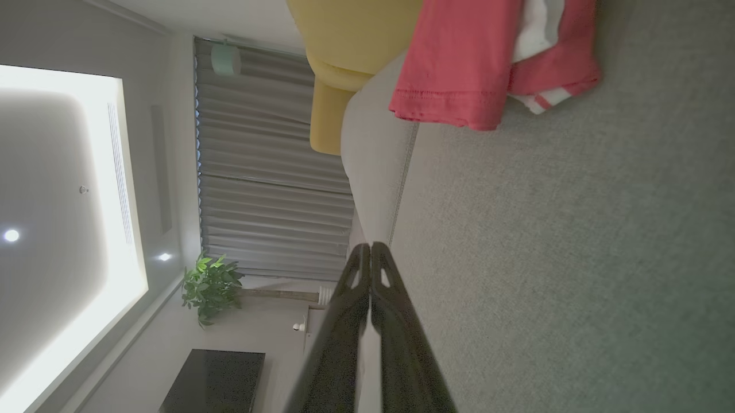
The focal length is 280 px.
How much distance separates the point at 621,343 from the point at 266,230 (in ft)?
13.847

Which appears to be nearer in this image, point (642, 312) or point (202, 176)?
point (642, 312)

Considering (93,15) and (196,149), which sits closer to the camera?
(93,15)

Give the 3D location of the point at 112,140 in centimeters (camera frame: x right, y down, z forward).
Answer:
(-225.3, -77.9, 240.6)

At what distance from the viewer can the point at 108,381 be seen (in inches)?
91.81

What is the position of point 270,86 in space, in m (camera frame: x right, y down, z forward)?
(-1.167, -1.705, 3.341)

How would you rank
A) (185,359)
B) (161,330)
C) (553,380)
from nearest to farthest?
(553,380), (185,359), (161,330)

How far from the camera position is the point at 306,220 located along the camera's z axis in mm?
4059

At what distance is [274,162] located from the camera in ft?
12.100

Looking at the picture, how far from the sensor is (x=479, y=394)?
18.6cm

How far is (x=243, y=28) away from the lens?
2.315 meters

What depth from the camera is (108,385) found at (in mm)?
2306

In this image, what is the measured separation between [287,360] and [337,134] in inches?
91.02

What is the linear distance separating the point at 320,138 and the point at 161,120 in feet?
6.334

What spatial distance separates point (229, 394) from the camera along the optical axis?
2.383 metres

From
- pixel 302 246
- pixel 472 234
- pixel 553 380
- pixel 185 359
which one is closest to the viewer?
pixel 553 380

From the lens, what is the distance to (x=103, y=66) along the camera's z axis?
88.14 inches

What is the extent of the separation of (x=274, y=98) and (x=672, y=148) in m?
3.849

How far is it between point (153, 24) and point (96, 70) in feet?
2.609

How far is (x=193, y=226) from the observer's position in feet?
12.329

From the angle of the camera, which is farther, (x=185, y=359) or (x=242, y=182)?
(x=242, y=182)

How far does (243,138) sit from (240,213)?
39.87 inches

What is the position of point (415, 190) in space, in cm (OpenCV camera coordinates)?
(5.9, -4.8, 35.2)
